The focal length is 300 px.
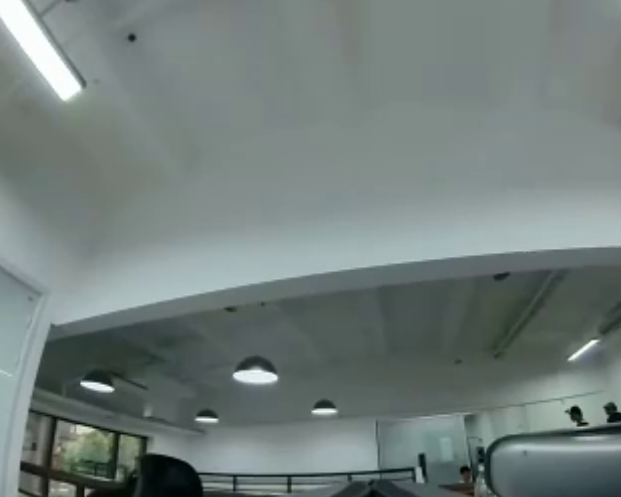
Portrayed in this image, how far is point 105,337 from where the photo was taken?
4.94 meters

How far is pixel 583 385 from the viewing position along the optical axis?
4.49m

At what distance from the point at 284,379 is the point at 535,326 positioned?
217.04 inches

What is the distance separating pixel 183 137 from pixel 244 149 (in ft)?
1.89

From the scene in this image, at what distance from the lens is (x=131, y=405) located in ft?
15.77

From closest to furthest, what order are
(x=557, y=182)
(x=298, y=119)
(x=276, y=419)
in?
(x=557, y=182)
(x=298, y=119)
(x=276, y=419)

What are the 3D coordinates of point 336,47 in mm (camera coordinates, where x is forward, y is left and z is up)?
(2262, -154, 1563)

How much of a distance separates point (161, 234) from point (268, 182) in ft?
3.29

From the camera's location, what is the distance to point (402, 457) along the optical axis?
5.18 metres

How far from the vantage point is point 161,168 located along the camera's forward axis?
2955mm

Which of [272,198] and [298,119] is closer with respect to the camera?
[272,198]

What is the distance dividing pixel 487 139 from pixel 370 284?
152.5 centimetres

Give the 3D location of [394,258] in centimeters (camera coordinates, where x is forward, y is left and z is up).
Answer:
(170.3, -47.9, -4.8)

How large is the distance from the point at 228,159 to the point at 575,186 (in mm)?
2834

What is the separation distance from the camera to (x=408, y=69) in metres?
2.29

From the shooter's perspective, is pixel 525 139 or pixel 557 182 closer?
pixel 557 182

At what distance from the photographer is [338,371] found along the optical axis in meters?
6.35

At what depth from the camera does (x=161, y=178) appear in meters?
3.03

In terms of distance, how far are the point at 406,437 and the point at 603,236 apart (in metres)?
5.82

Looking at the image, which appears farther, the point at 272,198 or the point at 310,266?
the point at 272,198

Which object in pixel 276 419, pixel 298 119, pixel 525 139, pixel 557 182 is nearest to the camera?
pixel 557 182

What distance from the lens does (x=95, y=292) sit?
7.939ft

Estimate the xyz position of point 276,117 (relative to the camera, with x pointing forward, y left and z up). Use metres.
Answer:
(2.709, 0.311, 1.147)
